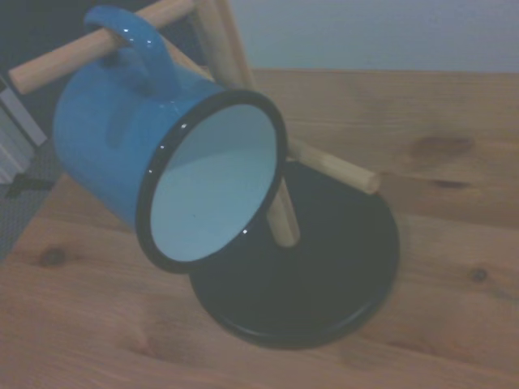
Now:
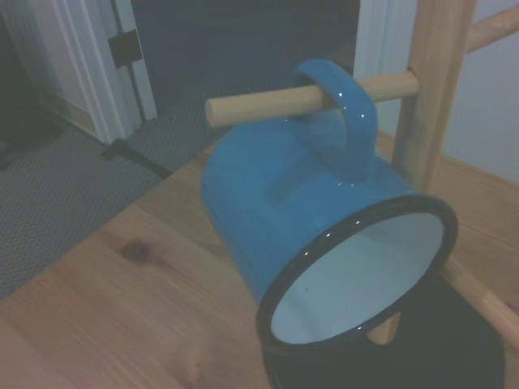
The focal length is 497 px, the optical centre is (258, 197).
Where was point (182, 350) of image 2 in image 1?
[126, 323]
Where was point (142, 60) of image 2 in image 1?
[8, 90]
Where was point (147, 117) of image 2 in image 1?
[38, 143]
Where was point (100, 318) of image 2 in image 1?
[39, 328]
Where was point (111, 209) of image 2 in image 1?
hidden
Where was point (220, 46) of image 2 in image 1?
hidden
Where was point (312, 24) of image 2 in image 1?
out of view
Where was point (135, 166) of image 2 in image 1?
[44, 195]
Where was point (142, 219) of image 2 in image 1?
[47, 227]
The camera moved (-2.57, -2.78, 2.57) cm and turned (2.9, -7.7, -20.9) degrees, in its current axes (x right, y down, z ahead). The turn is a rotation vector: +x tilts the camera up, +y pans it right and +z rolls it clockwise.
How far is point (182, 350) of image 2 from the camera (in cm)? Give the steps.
Match in image 1: (126, 323)
Lens distortion: small
Without the rotation = (126, 323) rotated by (-2.9, 7.7, 20.9) degrees = (153, 302)
Shift in y = 302 - 350 = -48 px
Pixels from centre = 302 - 197 = 105 px
Depth = (focal length * move down - pixels from centre * move ahead) / shift = (497 * (-2.78) - 105 * 2.57) / (-48) = (-1381.66 - 269.85) / (-48) = -1651.51 / (-48) = 34.4 cm
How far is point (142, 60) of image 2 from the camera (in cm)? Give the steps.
Match in image 1: (8, 90)
Lens distortion: small
Without the rotation = (8, 90) rotated by (-2.9, 7.7, 20.9) degrees = (134, 55)
Shift in x = 134 - 142 = -8 px, too small to triangulate
Estimated depth ≈ 177.6 cm
